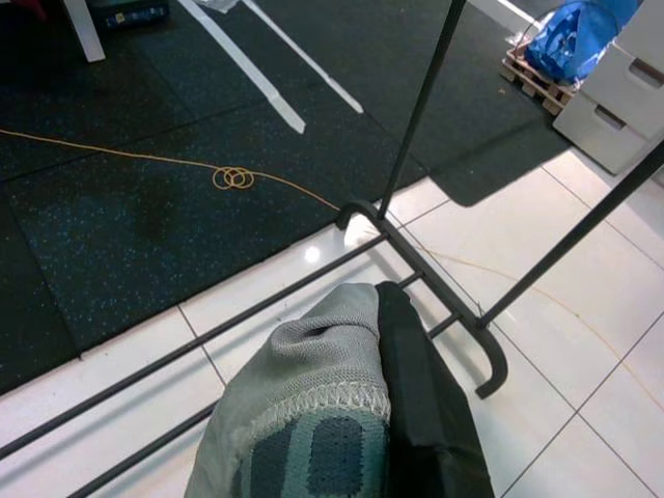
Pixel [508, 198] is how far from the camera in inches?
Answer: 45.2 inches.
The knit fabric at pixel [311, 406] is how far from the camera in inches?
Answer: 3.1 inches.
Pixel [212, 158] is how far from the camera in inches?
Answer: 39.7 inches.
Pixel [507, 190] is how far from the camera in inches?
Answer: 45.9 inches.
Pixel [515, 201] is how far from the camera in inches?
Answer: 45.3 inches.
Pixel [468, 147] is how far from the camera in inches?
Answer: 48.2 inches.
